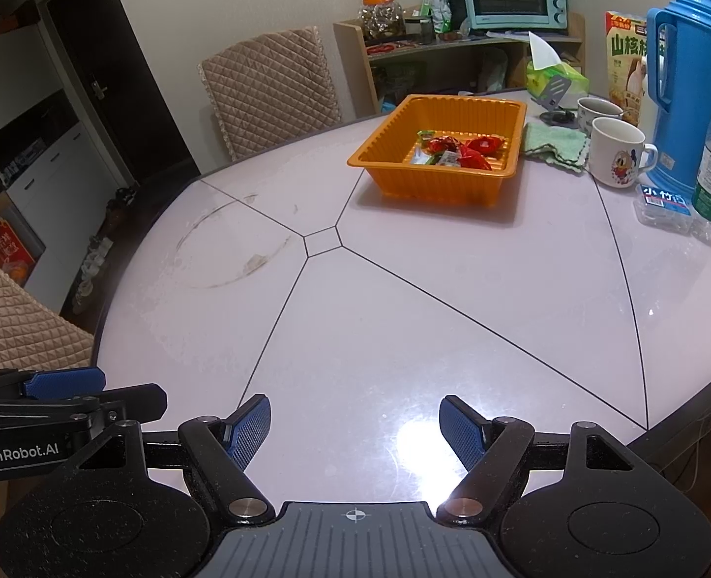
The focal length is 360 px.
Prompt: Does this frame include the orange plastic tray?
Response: yes

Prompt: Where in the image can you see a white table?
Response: (405, 327)

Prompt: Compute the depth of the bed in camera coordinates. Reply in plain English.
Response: The camera can't see the bed from here.

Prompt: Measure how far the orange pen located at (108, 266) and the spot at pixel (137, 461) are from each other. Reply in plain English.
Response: This image doesn't seem to have an orange pen in it.

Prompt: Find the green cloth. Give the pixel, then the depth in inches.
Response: (552, 145), 18.4 inches

